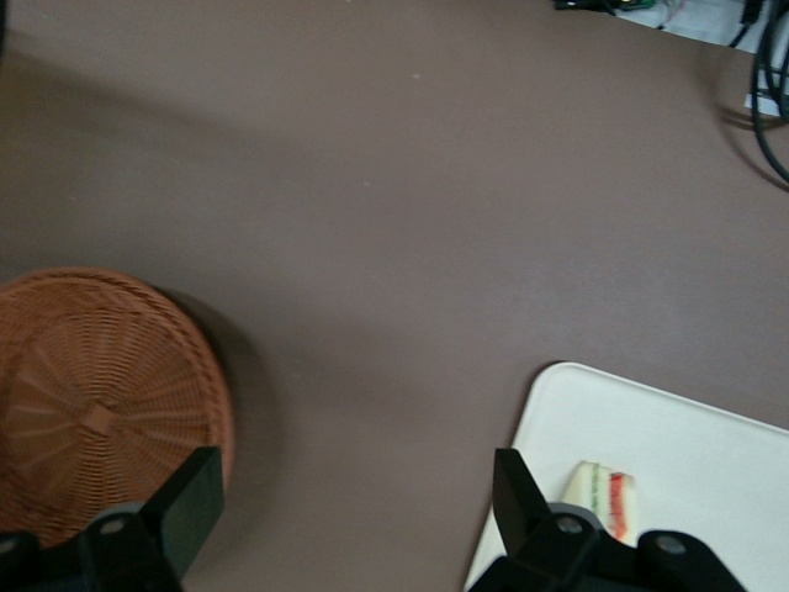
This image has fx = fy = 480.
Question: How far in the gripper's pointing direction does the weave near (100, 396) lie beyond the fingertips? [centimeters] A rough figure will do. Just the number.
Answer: 29

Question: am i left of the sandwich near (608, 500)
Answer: yep

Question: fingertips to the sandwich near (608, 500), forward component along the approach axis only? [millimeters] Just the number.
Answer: 237

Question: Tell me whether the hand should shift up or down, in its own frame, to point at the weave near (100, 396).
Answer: down

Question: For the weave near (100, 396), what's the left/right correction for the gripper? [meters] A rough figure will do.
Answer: left: 0.28

